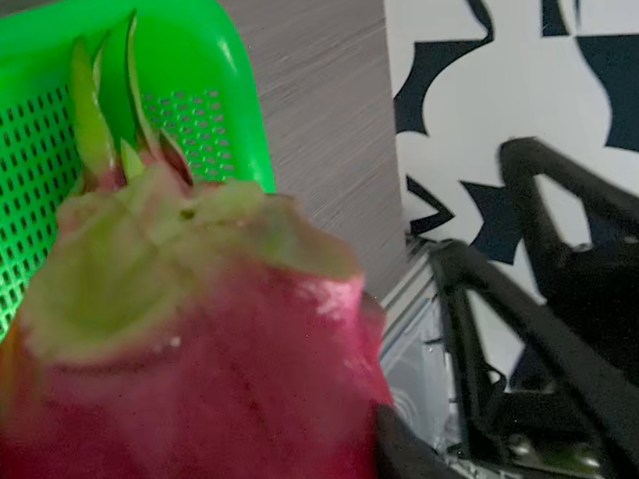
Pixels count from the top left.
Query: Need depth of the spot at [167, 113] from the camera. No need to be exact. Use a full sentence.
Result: The estimated depth of the spot at [167, 113] from the camera is 30 centimetres.
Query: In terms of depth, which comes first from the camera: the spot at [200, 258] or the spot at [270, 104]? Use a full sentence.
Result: Between the spot at [270, 104] and the spot at [200, 258], the nearer to the camera turns out to be the spot at [200, 258].
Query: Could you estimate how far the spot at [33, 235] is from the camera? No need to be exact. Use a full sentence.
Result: From the lens, the spot at [33, 235] is about 28 centimetres away.
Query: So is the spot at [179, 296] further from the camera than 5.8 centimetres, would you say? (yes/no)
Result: Yes.
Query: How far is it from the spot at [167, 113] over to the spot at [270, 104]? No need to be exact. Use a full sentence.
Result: The real-world distance between the spot at [167, 113] and the spot at [270, 104] is approximately 16 centimetres.
